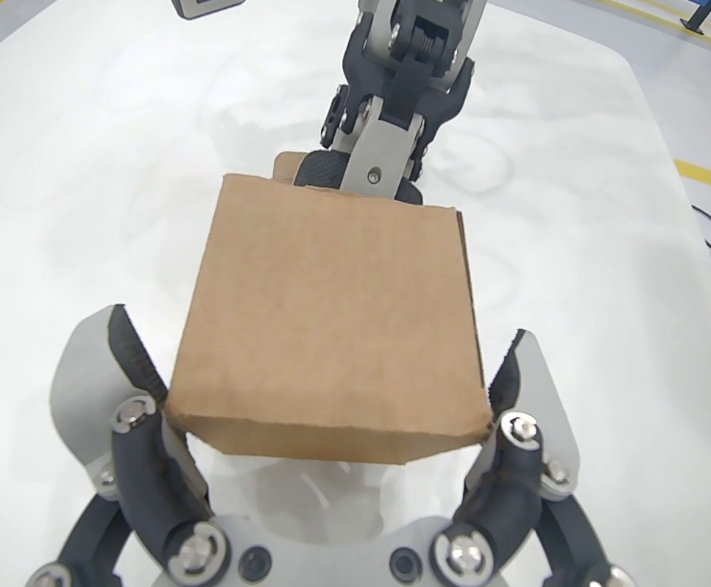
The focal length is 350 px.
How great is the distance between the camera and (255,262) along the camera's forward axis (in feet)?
0.327

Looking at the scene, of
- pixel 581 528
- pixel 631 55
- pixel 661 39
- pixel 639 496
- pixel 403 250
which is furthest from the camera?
pixel 661 39

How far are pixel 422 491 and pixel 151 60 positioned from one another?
0.347m

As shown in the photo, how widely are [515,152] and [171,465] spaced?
12.24 inches

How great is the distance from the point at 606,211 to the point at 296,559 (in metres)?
0.314

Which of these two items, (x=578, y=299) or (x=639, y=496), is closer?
(x=639, y=496)

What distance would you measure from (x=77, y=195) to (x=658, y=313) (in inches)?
14.37

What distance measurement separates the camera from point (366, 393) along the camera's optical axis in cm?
8.5

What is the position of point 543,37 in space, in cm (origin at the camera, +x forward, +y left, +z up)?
(41.4, -21.6, 29.4)

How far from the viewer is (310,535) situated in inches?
5.18

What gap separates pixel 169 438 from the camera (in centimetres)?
7.5

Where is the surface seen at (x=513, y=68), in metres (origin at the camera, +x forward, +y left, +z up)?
(0.358, -0.156, 0.221)

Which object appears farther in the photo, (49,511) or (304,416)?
(49,511)

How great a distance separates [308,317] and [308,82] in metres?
0.259

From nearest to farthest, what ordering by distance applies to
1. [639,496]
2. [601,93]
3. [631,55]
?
1. [639,496]
2. [601,93]
3. [631,55]

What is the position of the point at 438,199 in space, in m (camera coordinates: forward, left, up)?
(0.244, -0.055, 0.063)

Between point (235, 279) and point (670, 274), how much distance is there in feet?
0.985

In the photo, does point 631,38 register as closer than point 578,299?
No

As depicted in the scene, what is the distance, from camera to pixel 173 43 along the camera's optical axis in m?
0.282

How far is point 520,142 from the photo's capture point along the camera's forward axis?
29.6cm

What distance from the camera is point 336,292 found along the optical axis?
0.099 metres

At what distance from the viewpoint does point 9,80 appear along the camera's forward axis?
231mm

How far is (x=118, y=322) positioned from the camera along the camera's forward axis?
89 mm
